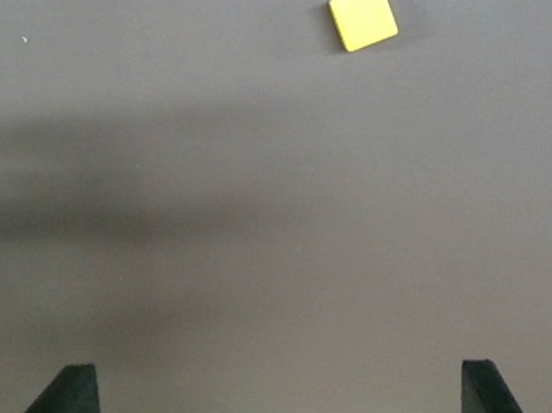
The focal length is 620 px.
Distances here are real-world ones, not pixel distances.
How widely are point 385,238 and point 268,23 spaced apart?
0.833ft

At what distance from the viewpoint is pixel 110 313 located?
0.701 metres

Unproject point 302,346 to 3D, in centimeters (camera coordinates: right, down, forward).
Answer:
(3.0, 15.4, 70.2)

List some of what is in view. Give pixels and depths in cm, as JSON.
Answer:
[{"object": "block", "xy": [361, 15], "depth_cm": 54.1}]

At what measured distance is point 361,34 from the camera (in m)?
0.546

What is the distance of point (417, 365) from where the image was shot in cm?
70.3

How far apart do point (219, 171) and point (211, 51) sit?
122mm

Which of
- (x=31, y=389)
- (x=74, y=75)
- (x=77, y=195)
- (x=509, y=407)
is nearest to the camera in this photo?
(x=509, y=407)

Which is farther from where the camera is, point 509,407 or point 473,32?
point 473,32

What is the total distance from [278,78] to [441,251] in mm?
251

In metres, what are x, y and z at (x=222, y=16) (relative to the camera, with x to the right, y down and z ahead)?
(-0.052, -0.185, 0.592)

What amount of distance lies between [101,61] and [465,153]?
37.8cm

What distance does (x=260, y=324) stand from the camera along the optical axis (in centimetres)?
69.6

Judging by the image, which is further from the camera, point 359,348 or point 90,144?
point 359,348

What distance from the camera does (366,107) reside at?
61.2 centimetres

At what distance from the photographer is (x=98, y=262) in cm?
68.2

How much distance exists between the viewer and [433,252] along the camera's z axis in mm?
658

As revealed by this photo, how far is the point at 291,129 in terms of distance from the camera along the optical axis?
24.57 inches
